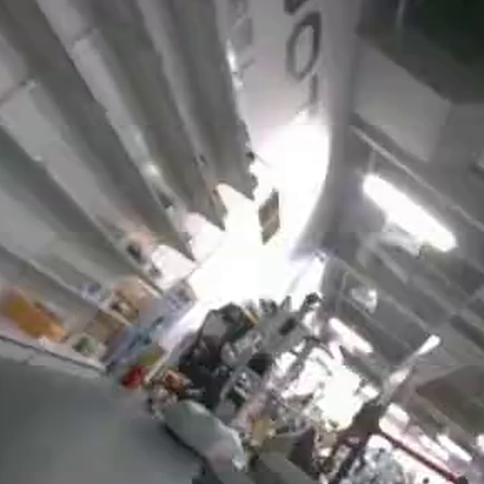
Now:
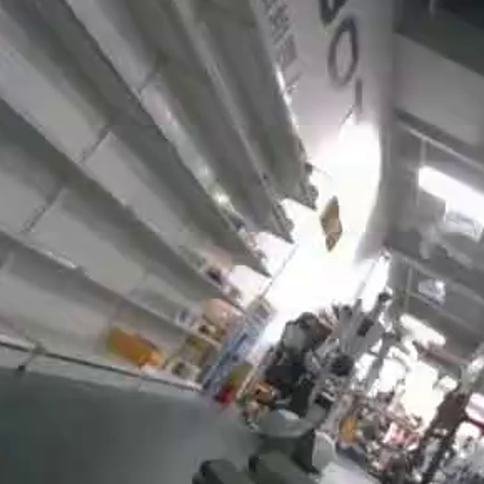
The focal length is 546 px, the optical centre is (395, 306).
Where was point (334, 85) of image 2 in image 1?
[289, 78]
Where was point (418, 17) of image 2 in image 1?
[385, 28]
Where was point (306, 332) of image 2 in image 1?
[228, 324]
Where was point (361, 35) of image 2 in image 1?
[324, 33]
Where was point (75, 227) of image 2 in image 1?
out of view
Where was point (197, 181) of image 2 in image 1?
[126, 150]
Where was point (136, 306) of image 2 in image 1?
[39, 272]
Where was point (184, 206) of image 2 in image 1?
[109, 174]
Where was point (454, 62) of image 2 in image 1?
[414, 77]
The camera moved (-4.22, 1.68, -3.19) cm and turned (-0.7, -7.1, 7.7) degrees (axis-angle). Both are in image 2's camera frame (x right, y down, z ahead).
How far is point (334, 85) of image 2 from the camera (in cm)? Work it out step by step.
Same point in image 1: (289, 78)
Lens distortion: small
Without the rotation = (289, 78) rotated by (0.7, 7.1, -7.7) degrees = (328, 86)
Disparity in x = 328 - 334 = -6 px, too small to triangulate
Depth by eye ≈ 382.4 cm
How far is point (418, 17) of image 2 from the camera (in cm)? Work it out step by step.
Same point in image 1: (385, 28)
Lens distortion: small
Without the rotation = (385, 28) rotated by (0.7, 7.1, -7.7) degrees = (415, 19)
Disparity in x = 415 - 418 = -3 px, too small to triangulate
Depth by eye ≈ 442.3 cm
